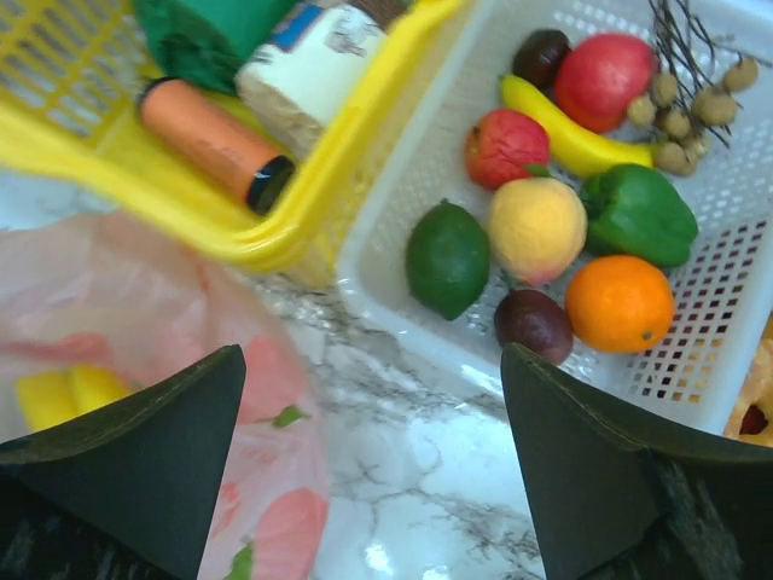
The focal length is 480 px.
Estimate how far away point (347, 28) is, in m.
0.338
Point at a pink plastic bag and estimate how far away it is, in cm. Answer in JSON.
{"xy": [103, 293], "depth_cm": 28.4}
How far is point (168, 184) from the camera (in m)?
0.424
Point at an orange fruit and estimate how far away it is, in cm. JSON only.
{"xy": [619, 296], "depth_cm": 33.6}
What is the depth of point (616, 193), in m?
0.356
